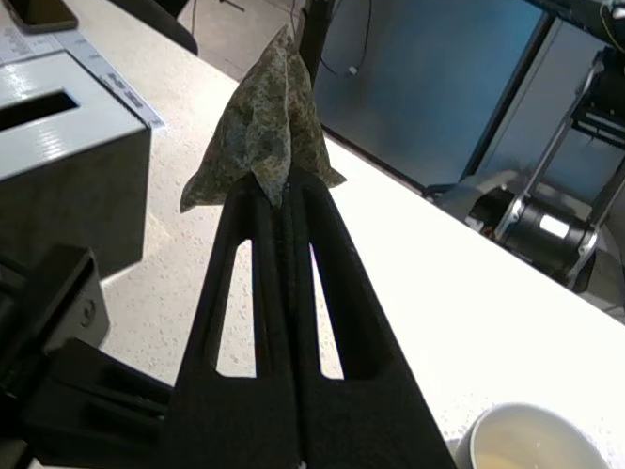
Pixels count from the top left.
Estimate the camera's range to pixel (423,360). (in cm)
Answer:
53.4 cm
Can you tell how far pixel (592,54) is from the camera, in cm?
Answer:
163.1 cm
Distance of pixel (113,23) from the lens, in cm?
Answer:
82.8 cm
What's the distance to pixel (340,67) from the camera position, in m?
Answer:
1.976 m
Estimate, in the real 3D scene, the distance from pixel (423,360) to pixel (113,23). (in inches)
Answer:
25.0 in
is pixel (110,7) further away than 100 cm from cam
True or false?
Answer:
False
